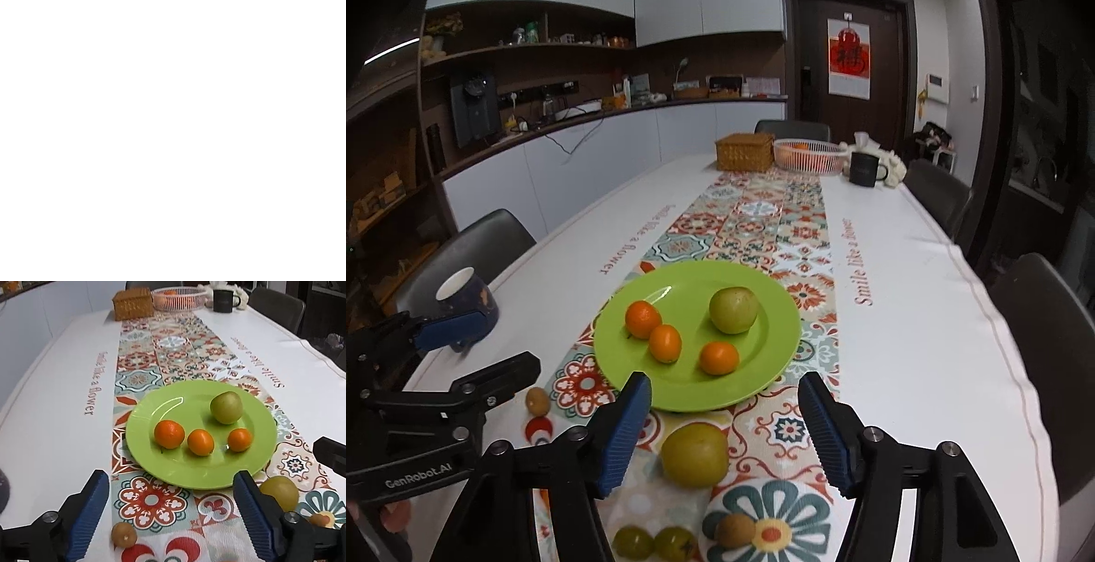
**Question:** depth from camera for the green plate at (x=259, y=457)
Answer in centimeters.
**Answer:** 26.8 centimeters.

**Question:** Given the small brown fruit at (x=123, y=535) and the surface at (x=324, y=316), return the one closer to the camera.
**Answer:** That's the small brown fruit at (x=123, y=535).

**Question:** Estimate the distance from the camera to the black mug at (x=222, y=301). Answer in centimeters.
**Answer:** Estimated at 79.7 centimeters.

**Question:** More than 9.1 centimeters between the camera and the yellow-green apple at (x=279, y=492)? (yes/no)
**Answer:** yes

**Question:** Tell me how far into the scene the white basket at (x=178, y=298) sits, measured from the camera. Answer in centimeters.
**Answer:** Roughly 82.6 centimeters from the viewpoint.

